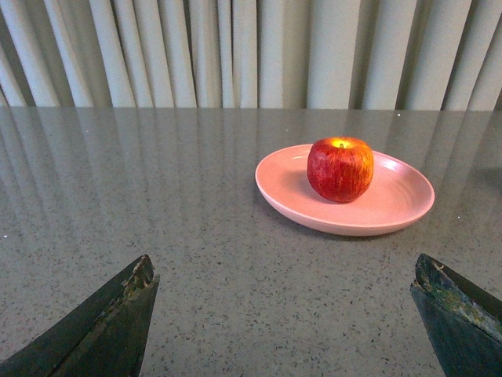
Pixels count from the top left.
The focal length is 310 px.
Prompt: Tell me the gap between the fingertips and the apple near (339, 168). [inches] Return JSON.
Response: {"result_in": 9.1}

